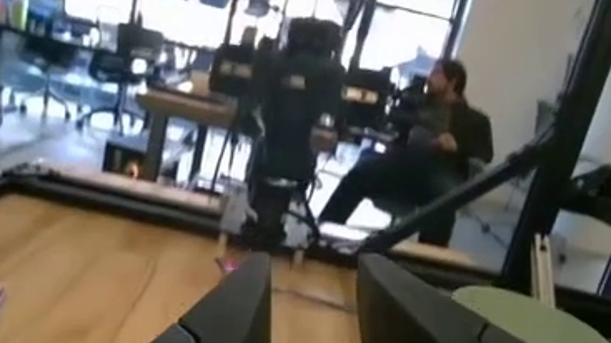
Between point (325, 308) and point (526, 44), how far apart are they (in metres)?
4.427

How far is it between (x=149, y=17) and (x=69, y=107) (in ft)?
3.487

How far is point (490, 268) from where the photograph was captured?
34.08 inches

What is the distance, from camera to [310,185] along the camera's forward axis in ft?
2.516

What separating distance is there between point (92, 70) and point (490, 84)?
11.057 feet

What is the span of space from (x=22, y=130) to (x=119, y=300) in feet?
14.837

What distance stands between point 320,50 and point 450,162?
184.9cm

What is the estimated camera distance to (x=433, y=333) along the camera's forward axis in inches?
2.81

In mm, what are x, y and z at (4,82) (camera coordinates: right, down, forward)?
(-2648, -782, 4568)

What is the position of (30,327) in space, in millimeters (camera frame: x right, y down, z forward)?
(-241, 137, 451)

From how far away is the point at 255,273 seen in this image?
0.093 meters

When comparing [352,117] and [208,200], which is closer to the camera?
[352,117]

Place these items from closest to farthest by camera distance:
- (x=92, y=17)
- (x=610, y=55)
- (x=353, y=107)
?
1. (x=353, y=107)
2. (x=610, y=55)
3. (x=92, y=17)

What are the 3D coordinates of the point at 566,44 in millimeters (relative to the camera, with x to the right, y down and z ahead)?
(2093, -1020, 4500)

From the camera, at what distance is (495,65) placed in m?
4.550

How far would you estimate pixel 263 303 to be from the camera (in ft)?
0.280

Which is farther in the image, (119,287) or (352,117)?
(352,117)

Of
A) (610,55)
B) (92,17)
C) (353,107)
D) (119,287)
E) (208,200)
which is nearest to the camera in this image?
(119,287)

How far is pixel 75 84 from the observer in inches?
181.35

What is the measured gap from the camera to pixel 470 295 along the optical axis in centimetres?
59.4

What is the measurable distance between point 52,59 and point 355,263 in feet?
14.929

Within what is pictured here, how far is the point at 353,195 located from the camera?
249.5cm

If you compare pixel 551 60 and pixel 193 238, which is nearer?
pixel 193 238
